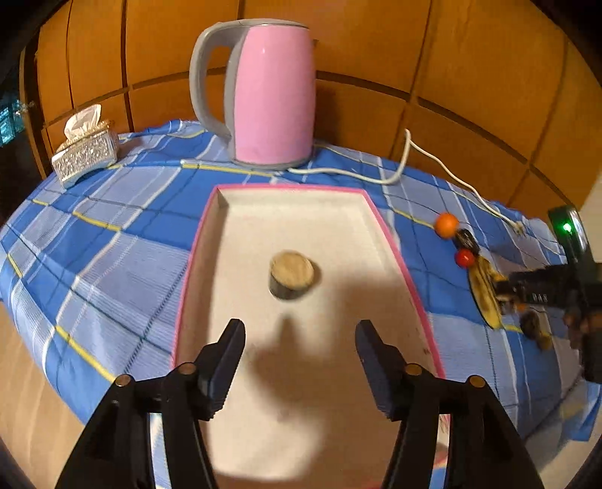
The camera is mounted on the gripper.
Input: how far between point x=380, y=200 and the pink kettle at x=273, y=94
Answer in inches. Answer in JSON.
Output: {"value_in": 8.6}
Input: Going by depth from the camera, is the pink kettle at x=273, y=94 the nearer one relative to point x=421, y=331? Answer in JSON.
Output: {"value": false}
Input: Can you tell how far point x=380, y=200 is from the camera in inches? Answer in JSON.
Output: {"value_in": 12.7}
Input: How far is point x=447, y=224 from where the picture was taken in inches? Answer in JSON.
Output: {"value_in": 11.0}
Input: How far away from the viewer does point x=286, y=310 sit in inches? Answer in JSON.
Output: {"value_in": 7.6}
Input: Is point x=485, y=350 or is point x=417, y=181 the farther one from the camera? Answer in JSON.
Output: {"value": "point x=417, y=181"}
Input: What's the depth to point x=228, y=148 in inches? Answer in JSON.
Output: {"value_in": 12.9}
